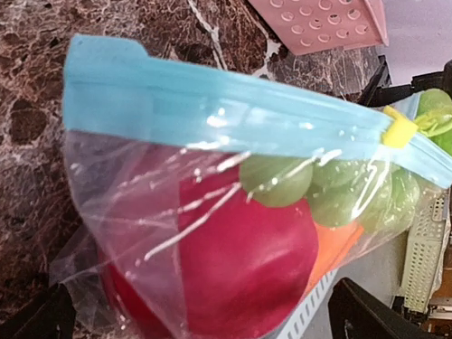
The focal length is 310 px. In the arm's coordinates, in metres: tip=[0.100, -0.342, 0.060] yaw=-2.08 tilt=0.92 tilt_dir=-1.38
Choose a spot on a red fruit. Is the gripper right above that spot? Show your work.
Red fruit: pixel (220, 288)
Where the gripper would land: (202, 303)
Error right in the image ≈ -0.004 m
Error up in the image ≈ 0.009 m
Image right, in the arm's axes = (cos(yaw), sin(yaw)) = (cos(-2.08), sin(-2.08)) = (-0.487, -0.873)
Image up, in the arm's axes = (-sin(yaw), cos(yaw)) = (0.873, -0.487)
Move = error right × image right + error up × image up = -0.004 × (-0.487, -0.873) + 0.009 × (0.873, -0.487) = (0.010, -0.001) m
Goal = tip + move = (0.100, -0.342) + (0.010, -0.001) = (0.110, -0.343) m
Length of the move = √(0.010² + (-0.001)²) = 0.010 m
Lined up (within 0.02 m)? 0.010 < 0.02, so yes
